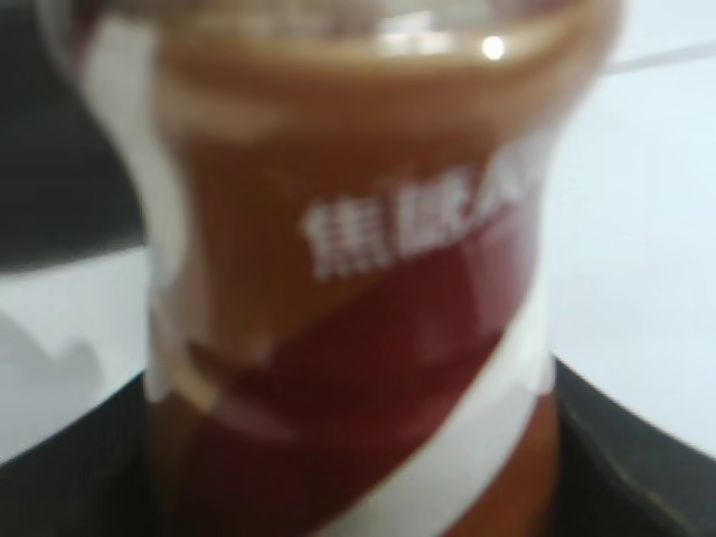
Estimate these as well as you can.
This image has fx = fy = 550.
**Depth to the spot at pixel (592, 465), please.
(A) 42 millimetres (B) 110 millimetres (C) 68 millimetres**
C

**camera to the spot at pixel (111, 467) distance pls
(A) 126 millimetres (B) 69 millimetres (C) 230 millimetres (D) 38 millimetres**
B

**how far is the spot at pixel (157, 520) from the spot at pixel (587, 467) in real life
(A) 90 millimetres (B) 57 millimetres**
B

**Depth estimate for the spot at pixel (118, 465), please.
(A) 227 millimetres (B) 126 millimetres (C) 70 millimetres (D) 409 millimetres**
C

